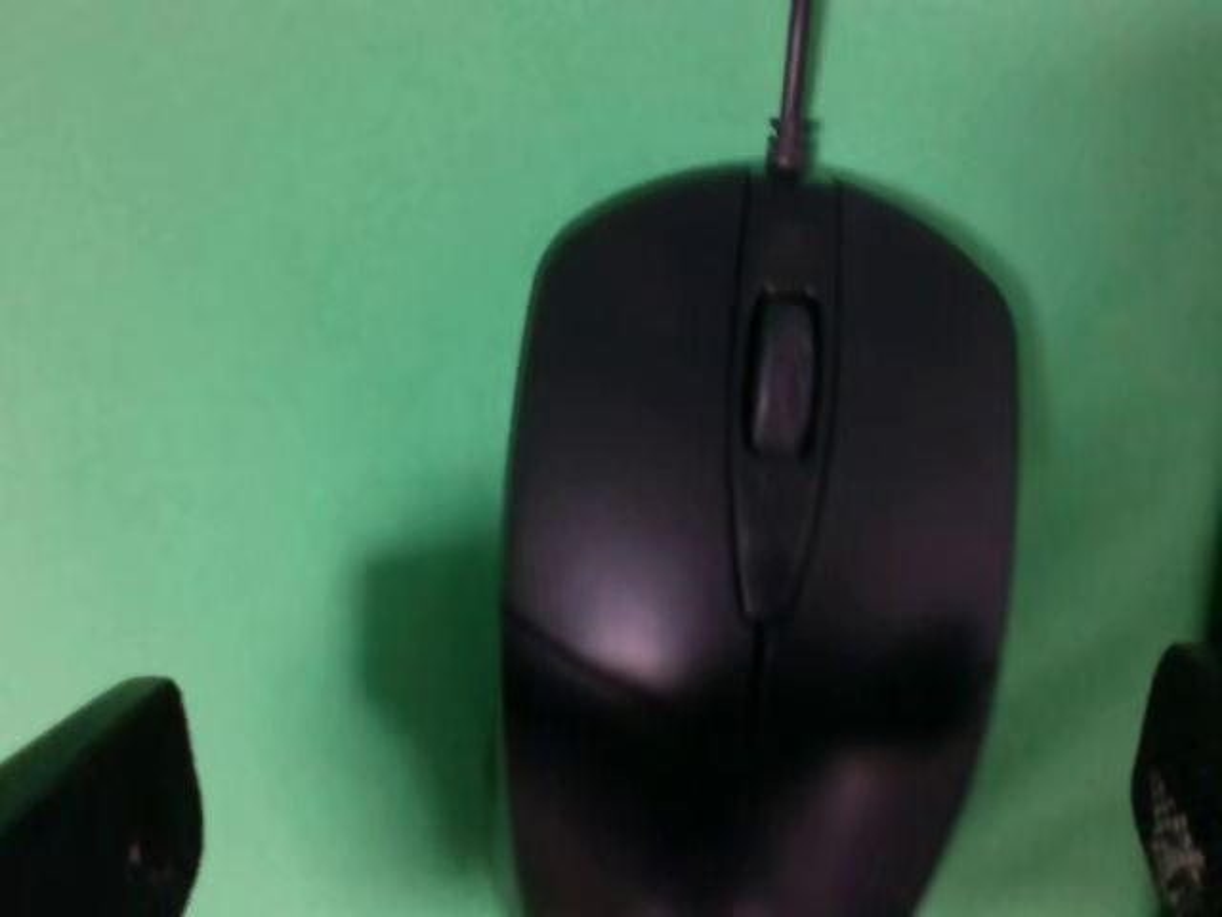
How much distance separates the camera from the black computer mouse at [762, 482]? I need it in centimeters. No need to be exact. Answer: 13cm.
